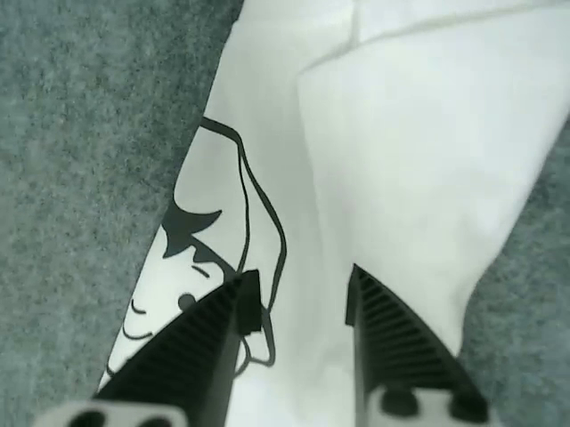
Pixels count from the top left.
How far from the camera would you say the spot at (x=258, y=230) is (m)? Somewhere near 0.178 meters.
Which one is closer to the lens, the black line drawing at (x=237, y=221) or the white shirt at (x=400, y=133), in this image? The white shirt is closer to the camera.
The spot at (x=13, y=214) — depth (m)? I'd say 0.205 meters.
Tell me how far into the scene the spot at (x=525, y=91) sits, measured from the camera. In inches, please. Its depth is about 5.7 inches.
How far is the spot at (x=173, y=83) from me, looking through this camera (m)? Looks like 0.178 meters.
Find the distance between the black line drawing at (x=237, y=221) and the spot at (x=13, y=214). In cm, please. Just about 11.9 centimeters.
